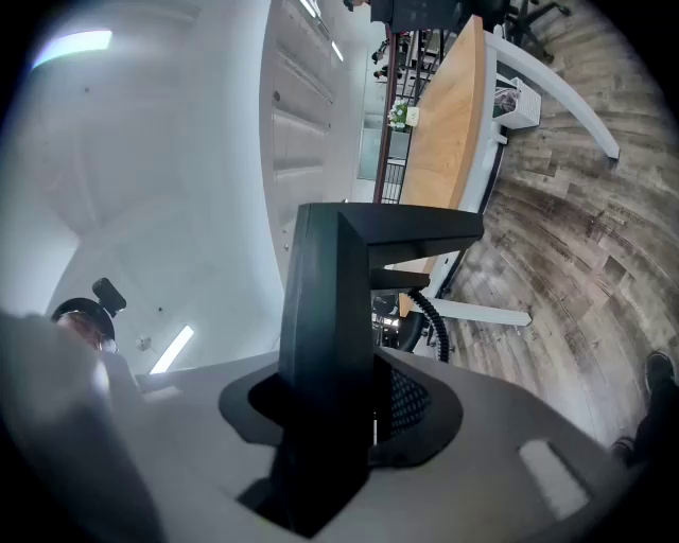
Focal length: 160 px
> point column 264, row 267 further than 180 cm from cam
yep
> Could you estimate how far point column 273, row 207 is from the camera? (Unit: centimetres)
187.4
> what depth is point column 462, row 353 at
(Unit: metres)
1.078
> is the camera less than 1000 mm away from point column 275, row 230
nope
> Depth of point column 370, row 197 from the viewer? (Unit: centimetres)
691.6
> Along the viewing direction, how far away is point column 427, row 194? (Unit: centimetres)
56.1
